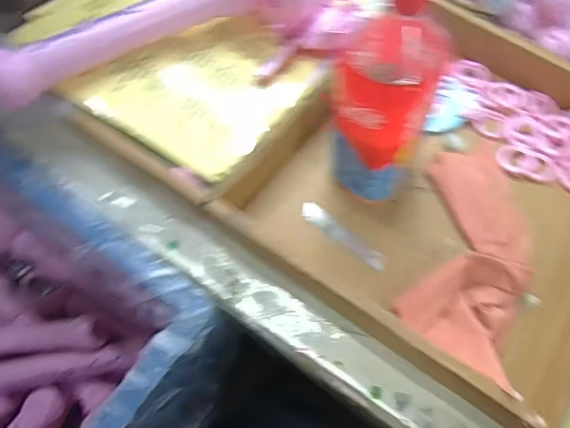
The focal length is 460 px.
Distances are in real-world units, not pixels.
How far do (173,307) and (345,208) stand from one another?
7.57 inches

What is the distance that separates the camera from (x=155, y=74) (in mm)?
491

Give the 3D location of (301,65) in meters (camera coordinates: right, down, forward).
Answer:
(0.021, -0.162, 0.514)

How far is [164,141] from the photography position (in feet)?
1.531

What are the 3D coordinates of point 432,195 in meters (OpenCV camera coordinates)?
(0.158, -0.019, 0.472)

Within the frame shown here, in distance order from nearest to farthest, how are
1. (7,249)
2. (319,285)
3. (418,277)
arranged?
(319,285), (418,277), (7,249)

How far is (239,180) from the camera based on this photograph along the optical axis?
0.444 metres

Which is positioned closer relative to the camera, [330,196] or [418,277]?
[418,277]

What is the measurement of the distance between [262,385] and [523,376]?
1.119 feet

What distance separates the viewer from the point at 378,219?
0.470 metres

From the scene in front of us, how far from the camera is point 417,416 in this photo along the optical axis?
0.382 metres

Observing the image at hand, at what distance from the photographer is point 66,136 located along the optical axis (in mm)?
515

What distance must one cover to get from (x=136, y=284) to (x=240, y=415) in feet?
0.757

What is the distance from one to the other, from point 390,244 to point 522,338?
154 millimetres

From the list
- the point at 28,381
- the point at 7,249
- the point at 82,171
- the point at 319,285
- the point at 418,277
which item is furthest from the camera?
the point at 7,249

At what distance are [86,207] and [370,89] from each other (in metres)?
0.287

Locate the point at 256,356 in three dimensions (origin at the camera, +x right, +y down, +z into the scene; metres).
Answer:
(-0.036, 0.190, 0.611)

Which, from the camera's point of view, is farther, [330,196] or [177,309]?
[330,196]

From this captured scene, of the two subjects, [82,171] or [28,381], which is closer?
[82,171]

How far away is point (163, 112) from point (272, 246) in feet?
0.613

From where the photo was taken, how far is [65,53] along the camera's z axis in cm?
46.4

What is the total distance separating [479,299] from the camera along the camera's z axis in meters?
0.406

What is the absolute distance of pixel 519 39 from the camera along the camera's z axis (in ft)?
1.664
